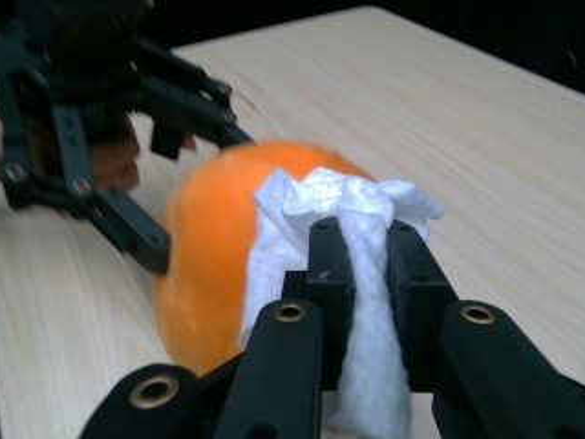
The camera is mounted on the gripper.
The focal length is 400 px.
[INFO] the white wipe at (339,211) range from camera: 0.107m
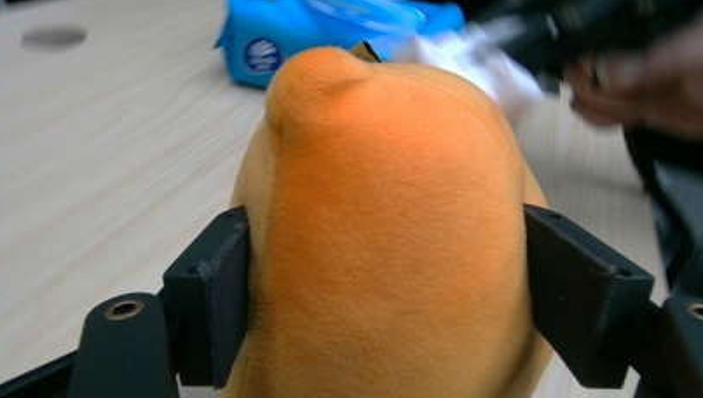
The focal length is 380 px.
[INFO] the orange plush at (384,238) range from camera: 0.074m
